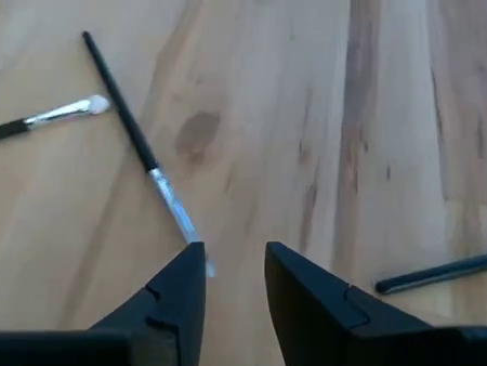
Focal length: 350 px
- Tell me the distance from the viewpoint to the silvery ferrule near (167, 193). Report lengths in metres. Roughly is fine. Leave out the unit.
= 0.15
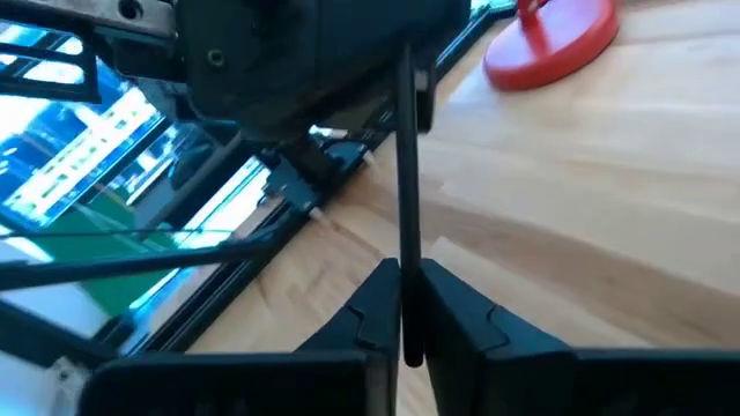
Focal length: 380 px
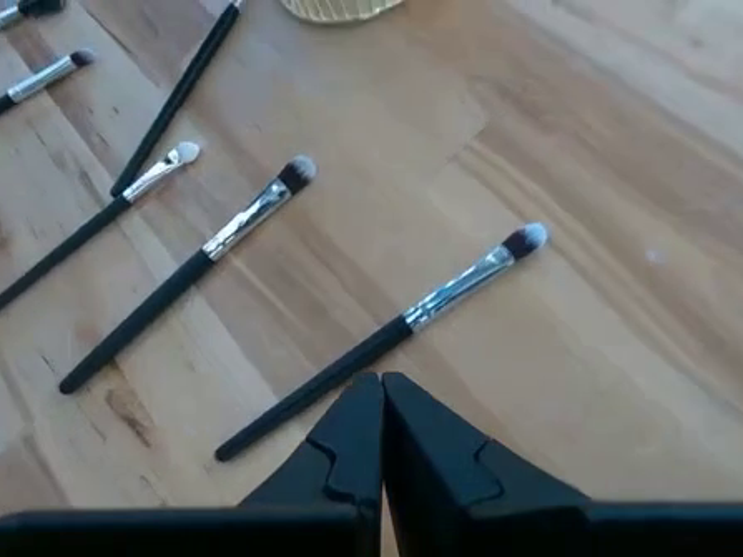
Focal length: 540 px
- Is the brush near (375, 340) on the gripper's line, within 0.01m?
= No.
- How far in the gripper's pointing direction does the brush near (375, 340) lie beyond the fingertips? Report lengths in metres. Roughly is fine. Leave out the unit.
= 0.07
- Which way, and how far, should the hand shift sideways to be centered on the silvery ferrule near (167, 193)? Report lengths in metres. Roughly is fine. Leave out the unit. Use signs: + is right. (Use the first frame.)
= -0.03
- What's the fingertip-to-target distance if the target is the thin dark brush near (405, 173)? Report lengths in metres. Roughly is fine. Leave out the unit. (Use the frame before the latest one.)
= 0.03
